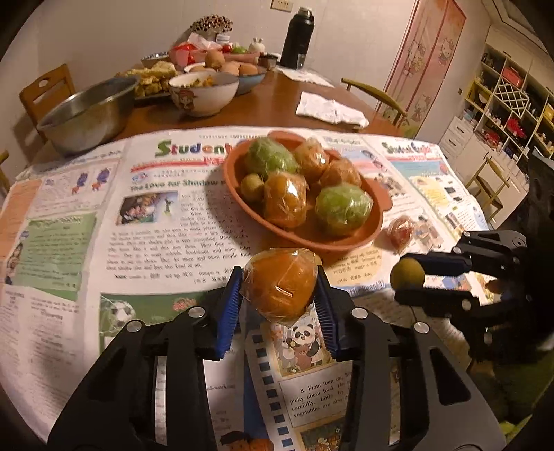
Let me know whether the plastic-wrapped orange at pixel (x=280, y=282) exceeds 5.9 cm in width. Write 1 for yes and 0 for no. 0
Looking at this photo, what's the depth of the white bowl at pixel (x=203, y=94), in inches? Roughly 9.7 in
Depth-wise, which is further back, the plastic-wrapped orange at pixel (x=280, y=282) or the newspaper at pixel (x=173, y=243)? The newspaper
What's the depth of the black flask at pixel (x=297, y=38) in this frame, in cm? Roughly 60.5 cm
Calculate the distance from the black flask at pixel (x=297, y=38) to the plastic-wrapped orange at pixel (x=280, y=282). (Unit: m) Roughly 0.905 m
